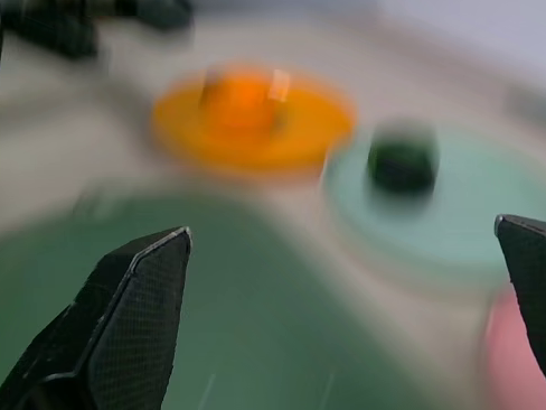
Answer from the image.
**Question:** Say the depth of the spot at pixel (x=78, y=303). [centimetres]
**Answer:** Depth: 6.8 cm.

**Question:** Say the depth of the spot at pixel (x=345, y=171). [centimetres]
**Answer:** Depth: 38.6 cm.

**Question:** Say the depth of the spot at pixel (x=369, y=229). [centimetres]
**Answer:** Depth: 33.0 cm.

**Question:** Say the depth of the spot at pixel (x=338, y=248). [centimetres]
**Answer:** Depth: 31.7 cm.

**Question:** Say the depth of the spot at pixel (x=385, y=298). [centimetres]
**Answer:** Depth: 28.2 cm.

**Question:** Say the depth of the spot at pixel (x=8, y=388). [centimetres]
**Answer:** Depth: 5.7 cm.

